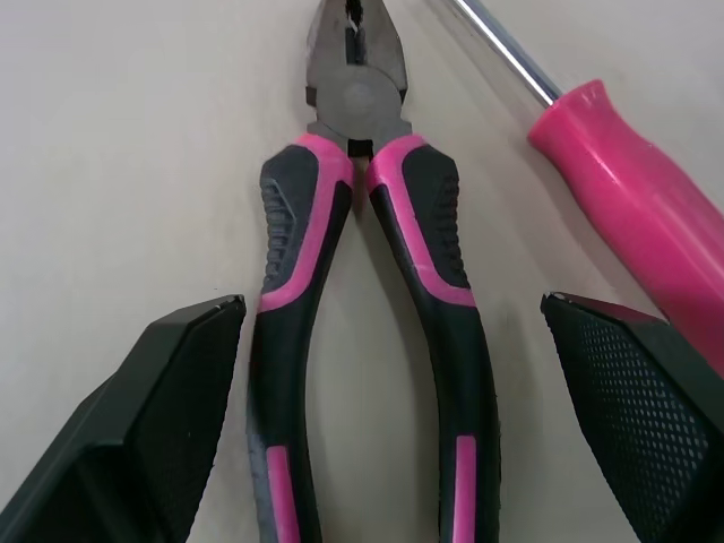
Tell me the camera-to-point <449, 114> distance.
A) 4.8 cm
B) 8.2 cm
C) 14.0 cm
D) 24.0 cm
C)

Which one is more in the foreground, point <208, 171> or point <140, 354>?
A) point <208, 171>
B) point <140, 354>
B)

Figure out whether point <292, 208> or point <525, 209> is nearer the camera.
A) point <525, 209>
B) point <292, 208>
B)

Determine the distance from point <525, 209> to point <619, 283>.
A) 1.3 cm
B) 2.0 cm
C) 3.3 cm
C)

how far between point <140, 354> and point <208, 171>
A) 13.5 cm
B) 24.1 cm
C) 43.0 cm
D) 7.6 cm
D)

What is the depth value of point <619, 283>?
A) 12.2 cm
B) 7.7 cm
A)

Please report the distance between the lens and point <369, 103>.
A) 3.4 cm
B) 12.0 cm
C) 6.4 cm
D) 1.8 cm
B)

